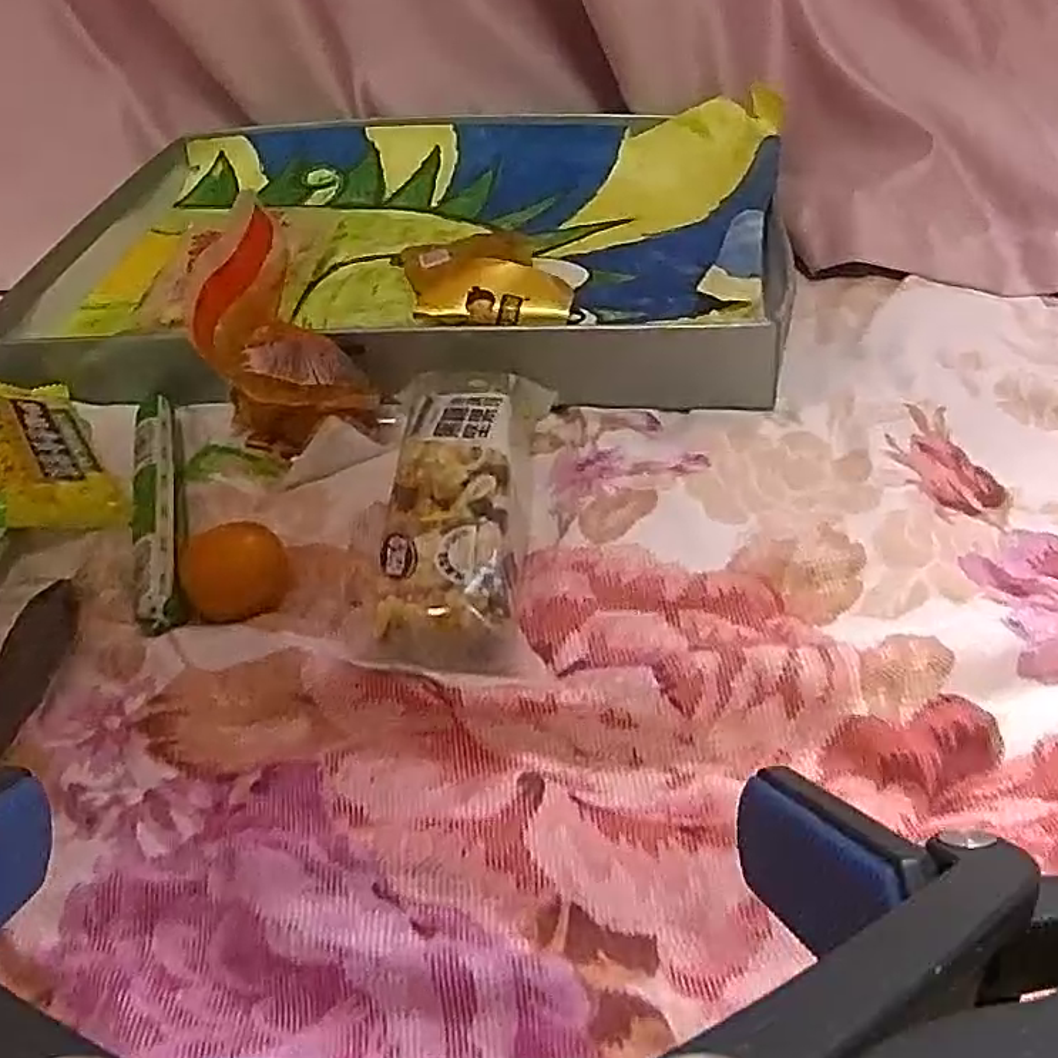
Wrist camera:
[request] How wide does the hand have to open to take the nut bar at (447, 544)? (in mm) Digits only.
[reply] 41
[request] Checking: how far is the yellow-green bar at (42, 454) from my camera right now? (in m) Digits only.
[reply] 0.388
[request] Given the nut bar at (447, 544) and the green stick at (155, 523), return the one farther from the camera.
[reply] green stick
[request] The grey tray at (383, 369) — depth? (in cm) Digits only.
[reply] 40.0
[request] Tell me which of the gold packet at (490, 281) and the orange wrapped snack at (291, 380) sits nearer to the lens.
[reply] orange wrapped snack
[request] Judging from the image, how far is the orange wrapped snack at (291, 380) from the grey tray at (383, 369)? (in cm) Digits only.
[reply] 5.0
